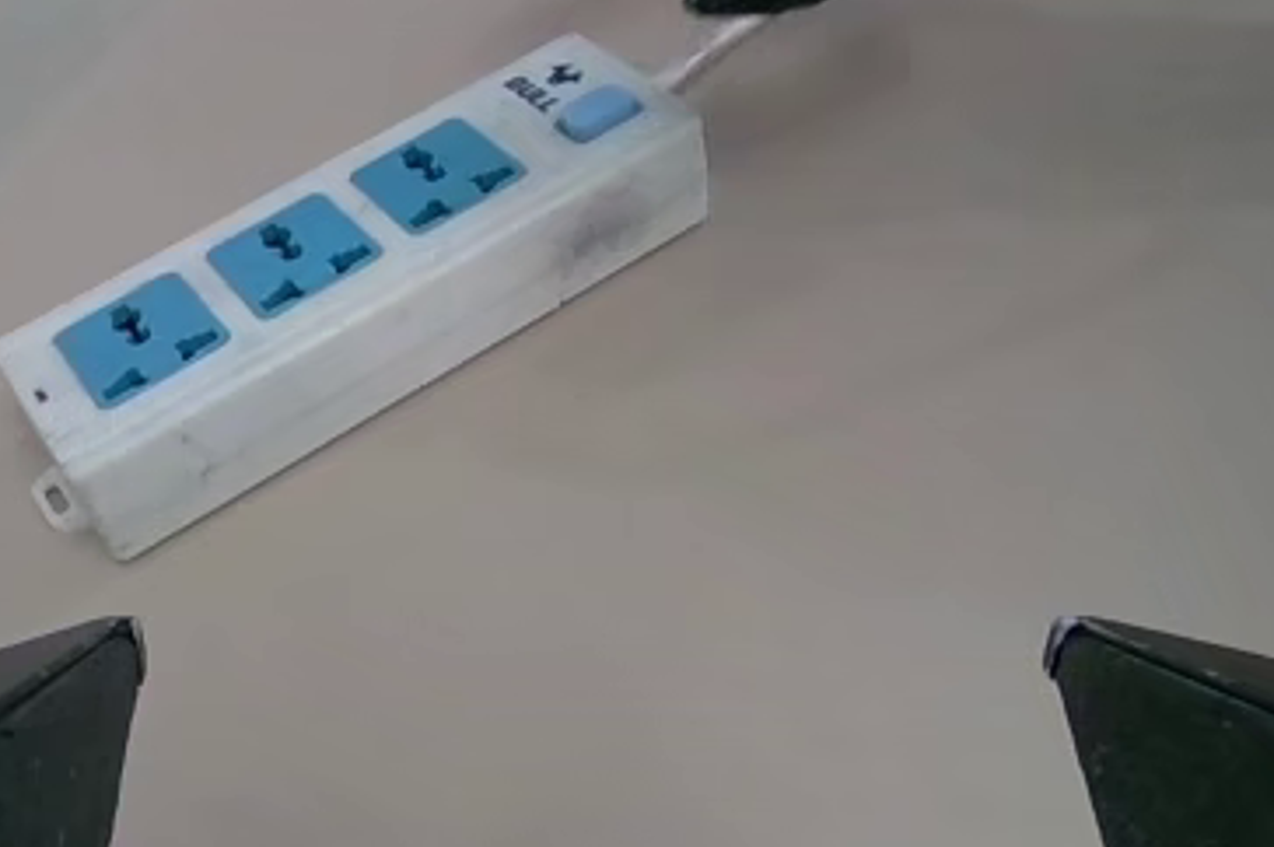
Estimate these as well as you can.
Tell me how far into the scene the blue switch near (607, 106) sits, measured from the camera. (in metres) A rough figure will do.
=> 0.34
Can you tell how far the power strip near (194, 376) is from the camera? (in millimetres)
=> 305
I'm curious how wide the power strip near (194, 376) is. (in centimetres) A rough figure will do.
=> 6
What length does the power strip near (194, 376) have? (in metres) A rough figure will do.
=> 0.17
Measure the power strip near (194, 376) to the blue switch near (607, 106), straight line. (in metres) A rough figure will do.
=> 0.12
